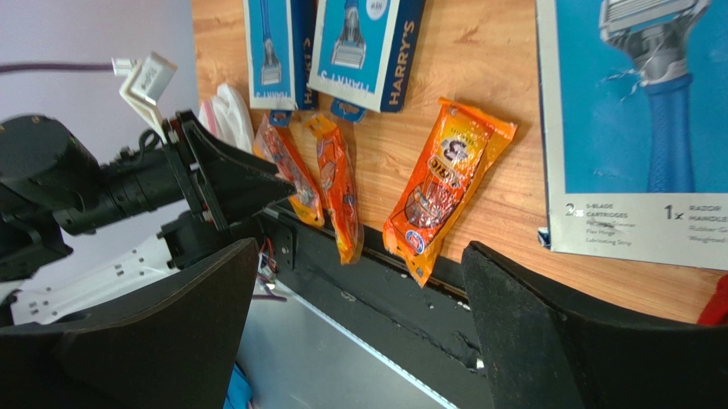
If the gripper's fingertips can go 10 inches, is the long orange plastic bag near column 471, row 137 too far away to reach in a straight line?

no

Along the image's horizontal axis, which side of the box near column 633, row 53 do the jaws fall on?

left

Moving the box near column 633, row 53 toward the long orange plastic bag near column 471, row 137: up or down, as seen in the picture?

down

